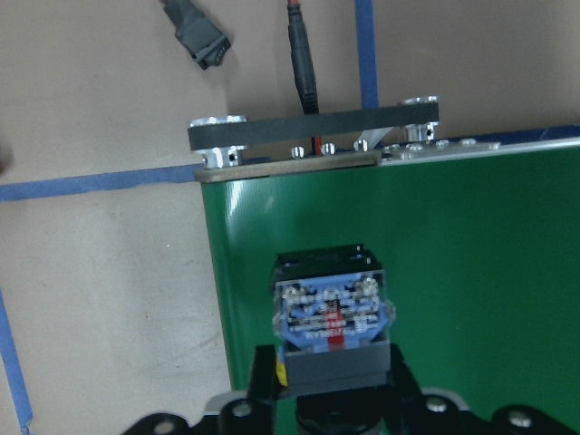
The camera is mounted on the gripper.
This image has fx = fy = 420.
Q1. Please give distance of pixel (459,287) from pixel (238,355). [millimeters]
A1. 109 mm

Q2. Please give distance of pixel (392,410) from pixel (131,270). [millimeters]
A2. 186 mm

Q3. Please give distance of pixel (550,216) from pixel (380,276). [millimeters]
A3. 112 mm

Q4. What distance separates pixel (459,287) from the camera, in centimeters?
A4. 19.7 cm

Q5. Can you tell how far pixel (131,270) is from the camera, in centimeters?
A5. 25.9 cm

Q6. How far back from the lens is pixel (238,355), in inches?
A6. 7.8 in

